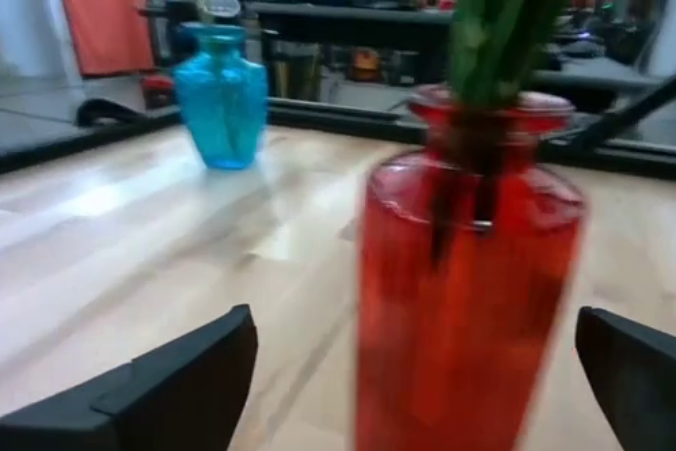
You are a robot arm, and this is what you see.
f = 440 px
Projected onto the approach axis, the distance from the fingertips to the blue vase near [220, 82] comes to 32.8 centimeters.
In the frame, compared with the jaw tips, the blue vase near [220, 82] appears higher.
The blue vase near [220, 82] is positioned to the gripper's left.
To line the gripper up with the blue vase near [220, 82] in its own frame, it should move 15.6 centimeters to the left and 6.2 centimeters up.
